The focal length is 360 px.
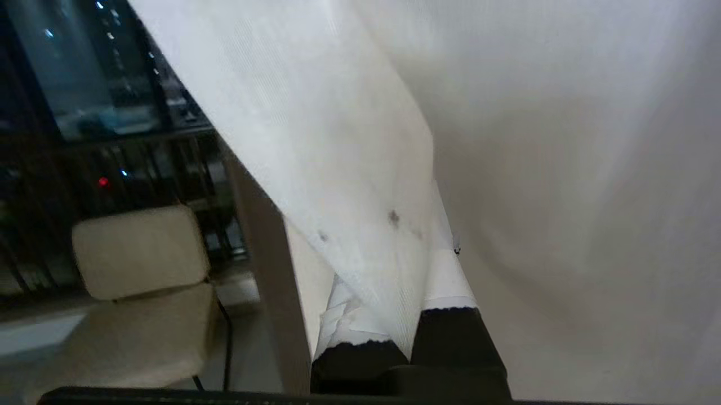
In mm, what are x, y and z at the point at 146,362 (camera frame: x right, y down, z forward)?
(-842, 611, 1388)

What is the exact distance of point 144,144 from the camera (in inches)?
70.98

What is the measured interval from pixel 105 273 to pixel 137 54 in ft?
3.442

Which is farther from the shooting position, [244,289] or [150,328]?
[244,289]

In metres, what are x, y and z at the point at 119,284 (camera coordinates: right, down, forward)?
(-1.198, 0.389, 1.751)

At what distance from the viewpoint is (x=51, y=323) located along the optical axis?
1902 millimetres

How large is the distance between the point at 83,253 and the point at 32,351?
816mm

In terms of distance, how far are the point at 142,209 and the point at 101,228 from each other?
255 millimetres

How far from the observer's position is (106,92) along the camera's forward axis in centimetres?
167.4

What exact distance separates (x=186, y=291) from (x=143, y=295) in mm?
227

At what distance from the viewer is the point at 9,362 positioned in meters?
1.937

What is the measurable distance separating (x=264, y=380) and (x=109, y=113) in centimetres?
148.9

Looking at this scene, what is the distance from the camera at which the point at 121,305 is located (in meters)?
1.738

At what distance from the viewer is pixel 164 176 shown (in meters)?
1.886

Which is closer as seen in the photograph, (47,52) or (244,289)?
(47,52)

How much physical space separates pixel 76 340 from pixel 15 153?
93.2 cm

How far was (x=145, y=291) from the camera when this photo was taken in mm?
1790

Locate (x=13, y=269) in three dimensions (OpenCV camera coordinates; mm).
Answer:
(-1846, 337, 1876)

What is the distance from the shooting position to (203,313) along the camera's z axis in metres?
1.621

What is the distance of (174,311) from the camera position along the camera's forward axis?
165.1 cm
